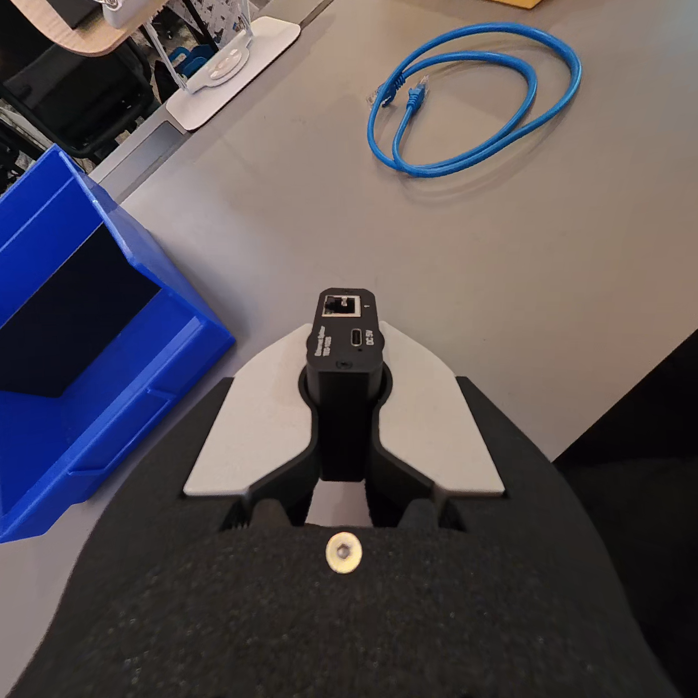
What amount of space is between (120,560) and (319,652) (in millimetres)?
38

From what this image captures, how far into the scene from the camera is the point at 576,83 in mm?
216

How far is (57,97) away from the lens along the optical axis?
117.8 centimetres

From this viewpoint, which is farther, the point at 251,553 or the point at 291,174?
the point at 291,174

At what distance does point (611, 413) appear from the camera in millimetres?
147

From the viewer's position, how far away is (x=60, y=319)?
26.8 centimetres

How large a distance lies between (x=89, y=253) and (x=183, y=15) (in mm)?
2413

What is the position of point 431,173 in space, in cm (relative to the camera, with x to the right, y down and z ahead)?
(6.5, -13.8, 23.1)

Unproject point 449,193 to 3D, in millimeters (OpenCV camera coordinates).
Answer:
(80, -123, 231)

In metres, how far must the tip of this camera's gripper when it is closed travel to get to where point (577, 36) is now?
0.329

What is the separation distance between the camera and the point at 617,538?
131mm

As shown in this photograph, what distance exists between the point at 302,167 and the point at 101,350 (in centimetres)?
28.7

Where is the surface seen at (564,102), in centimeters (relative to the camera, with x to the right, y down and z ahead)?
(15.7, -17.9, 21.3)

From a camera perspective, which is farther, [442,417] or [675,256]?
[675,256]

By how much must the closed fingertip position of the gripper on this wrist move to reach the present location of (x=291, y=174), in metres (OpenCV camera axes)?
(-0.060, -0.177, 0.170)

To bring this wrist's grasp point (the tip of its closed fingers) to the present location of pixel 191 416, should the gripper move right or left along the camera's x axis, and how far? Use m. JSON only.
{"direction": "left", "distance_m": 0.041}

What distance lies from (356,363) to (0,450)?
329 mm

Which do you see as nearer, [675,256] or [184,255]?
[675,256]

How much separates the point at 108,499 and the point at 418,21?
1.885ft

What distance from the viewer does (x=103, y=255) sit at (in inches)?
10.28

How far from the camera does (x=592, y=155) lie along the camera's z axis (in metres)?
0.200

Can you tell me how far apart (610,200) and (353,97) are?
0.282 metres

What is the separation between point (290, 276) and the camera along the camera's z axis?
0.260 metres

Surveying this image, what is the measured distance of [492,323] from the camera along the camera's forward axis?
0.183 metres

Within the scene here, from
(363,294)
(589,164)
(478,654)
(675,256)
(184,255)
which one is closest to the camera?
(478,654)

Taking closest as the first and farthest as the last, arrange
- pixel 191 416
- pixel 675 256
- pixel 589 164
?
pixel 191 416 < pixel 675 256 < pixel 589 164

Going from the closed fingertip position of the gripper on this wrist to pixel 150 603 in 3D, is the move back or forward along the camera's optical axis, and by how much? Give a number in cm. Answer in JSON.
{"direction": "back", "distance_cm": 10.0}
